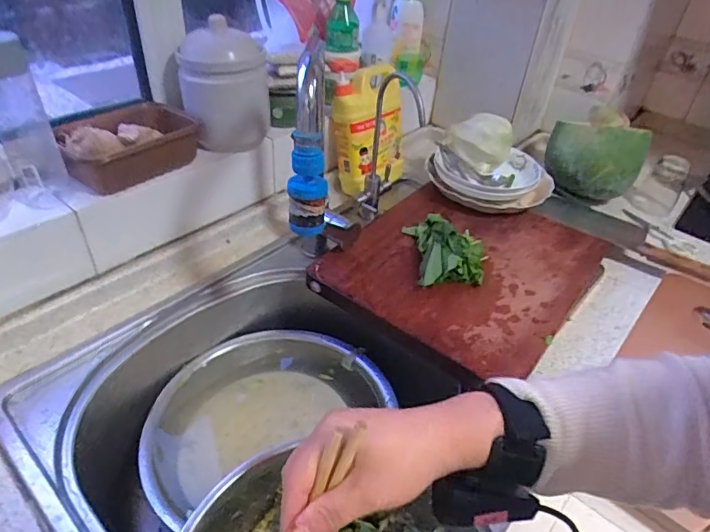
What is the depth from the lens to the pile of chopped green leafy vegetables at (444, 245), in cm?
75.8
